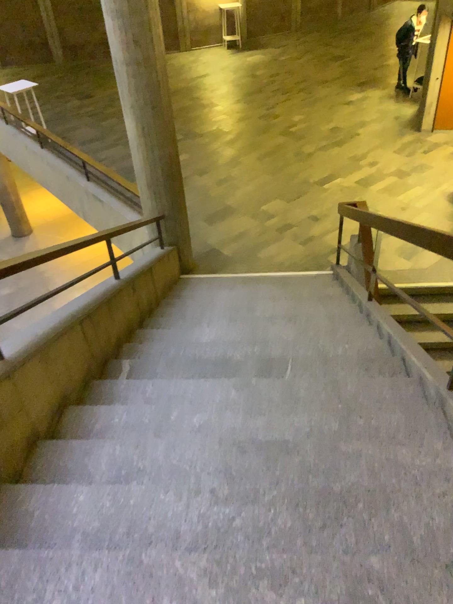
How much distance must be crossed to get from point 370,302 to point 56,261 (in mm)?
2622

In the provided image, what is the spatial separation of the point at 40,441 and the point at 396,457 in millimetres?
1638

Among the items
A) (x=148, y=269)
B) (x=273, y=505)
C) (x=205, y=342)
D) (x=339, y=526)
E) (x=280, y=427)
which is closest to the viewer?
(x=339, y=526)

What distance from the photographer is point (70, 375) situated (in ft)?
9.16

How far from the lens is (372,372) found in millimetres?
3033

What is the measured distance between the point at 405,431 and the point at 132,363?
6.02 ft

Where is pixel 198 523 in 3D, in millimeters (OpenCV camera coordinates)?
(-96, 802, 1761)

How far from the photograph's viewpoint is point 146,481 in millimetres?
2053

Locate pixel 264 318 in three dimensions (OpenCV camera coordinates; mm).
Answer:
(335, 198, 4328)

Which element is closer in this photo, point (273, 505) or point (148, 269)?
point (273, 505)

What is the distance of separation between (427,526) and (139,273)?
321 centimetres

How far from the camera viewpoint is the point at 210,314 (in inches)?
179

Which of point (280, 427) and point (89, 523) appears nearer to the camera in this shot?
point (89, 523)

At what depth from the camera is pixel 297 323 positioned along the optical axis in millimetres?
4164

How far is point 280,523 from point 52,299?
188cm

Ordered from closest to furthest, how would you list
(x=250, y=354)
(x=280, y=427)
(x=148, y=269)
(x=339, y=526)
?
(x=339, y=526) < (x=280, y=427) < (x=250, y=354) < (x=148, y=269)

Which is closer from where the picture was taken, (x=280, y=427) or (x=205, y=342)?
(x=280, y=427)

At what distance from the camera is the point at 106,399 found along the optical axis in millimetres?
2840

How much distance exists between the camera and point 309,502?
1875 millimetres

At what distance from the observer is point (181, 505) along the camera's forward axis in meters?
1.88

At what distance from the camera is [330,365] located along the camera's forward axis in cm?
319

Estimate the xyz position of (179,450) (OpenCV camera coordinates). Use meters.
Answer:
(-0.21, 0.70, 2.27)

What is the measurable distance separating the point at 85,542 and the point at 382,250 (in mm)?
3514
